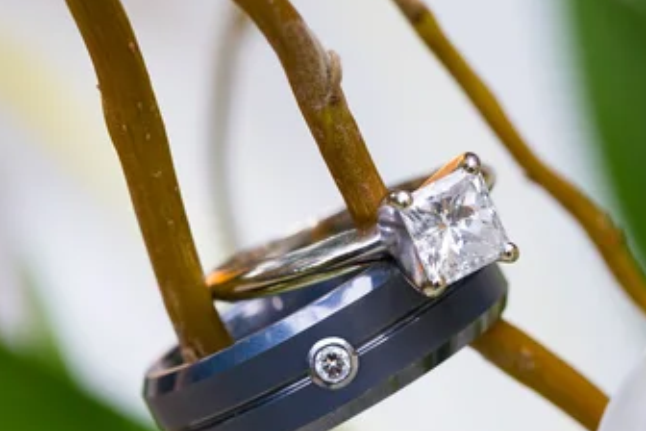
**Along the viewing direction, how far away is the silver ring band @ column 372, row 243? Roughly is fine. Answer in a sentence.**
That's 111 mm.

